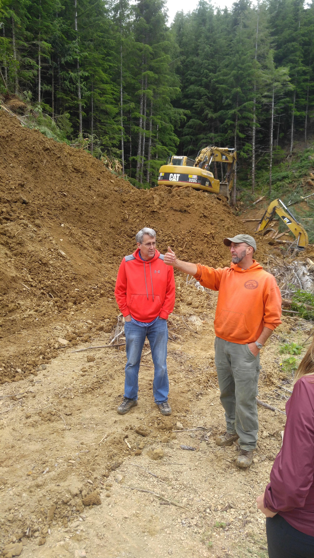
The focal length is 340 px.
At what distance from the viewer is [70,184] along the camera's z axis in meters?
9.92

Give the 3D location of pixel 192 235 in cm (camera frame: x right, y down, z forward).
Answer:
(107, -131, 1016)

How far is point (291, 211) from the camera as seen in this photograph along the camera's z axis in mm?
18656

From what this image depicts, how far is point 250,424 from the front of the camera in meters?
3.00

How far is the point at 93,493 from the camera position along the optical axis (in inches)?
104

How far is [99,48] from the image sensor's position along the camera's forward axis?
62.4ft

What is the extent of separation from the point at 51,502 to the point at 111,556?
0.62m

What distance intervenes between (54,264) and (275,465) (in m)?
6.37

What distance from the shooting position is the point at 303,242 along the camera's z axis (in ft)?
35.7

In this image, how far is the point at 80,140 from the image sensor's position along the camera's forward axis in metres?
14.8

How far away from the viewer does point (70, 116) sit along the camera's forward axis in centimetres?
1770

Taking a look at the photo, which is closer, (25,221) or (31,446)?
(31,446)

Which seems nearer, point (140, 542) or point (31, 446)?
point (140, 542)

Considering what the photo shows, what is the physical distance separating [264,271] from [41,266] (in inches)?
198

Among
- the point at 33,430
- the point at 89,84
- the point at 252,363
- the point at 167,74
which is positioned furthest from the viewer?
the point at 167,74

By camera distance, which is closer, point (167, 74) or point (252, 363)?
point (252, 363)

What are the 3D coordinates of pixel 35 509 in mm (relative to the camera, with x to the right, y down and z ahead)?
(-890, 1688, 2482)

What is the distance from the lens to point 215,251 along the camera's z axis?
983cm

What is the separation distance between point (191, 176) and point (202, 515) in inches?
471

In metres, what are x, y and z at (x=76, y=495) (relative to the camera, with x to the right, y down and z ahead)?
(-0.63, 1.68, 2.63)

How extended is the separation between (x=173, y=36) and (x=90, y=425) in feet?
76.9

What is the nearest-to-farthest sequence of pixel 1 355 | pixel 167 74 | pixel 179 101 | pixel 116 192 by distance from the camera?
pixel 1 355
pixel 116 192
pixel 167 74
pixel 179 101

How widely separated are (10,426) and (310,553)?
10.1 ft
